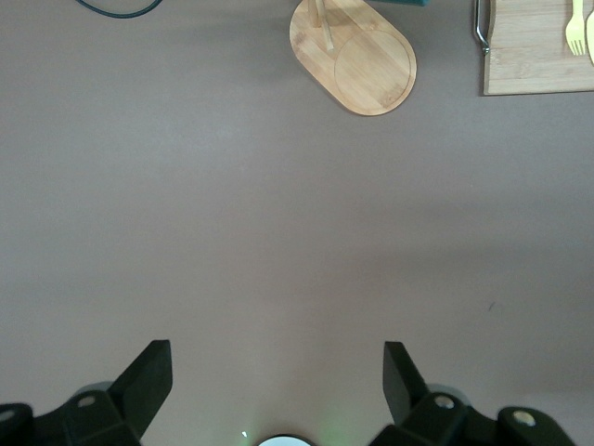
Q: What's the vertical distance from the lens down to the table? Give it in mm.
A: approx. 611 millimetres
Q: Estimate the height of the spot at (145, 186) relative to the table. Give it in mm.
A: approx. 0 millimetres
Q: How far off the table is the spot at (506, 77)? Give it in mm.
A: approx. 16 millimetres
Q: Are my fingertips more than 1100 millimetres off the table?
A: nope
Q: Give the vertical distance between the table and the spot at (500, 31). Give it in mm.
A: approx. 16 millimetres
